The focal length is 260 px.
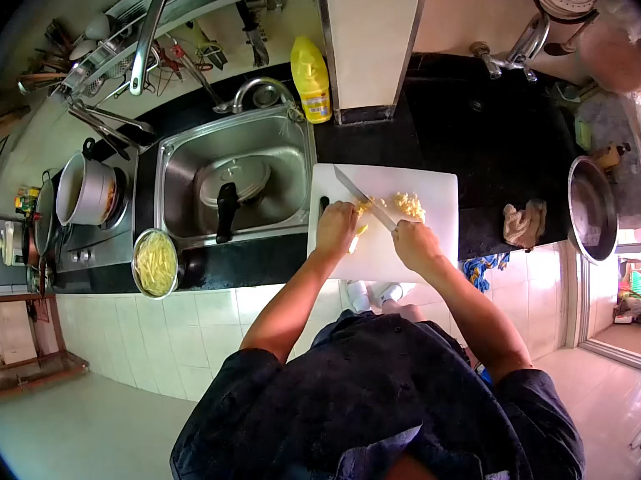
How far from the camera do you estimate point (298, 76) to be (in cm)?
45.3

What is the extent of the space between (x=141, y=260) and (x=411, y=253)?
2.255 ft

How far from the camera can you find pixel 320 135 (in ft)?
2.125

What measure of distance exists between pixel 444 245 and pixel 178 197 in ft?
2.735

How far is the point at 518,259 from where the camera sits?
112.8 centimetres

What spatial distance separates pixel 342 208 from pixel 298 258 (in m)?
0.169

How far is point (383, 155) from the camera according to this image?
2.141 ft

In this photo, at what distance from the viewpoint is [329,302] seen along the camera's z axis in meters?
1.263

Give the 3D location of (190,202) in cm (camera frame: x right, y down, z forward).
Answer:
(-45.4, -13.1, 80.4)

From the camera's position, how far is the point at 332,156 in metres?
0.674

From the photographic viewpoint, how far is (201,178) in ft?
2.671

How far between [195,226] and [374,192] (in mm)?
614

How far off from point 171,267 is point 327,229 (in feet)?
1.381

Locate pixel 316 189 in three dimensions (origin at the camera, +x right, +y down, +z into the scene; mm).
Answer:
(-11, -121, 605)

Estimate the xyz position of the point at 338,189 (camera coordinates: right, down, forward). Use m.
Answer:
(0.043, -0.119, 0.595)

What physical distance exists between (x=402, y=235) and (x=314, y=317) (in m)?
0.733

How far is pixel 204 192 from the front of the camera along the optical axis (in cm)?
75.0

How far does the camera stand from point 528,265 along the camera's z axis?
1107 mm
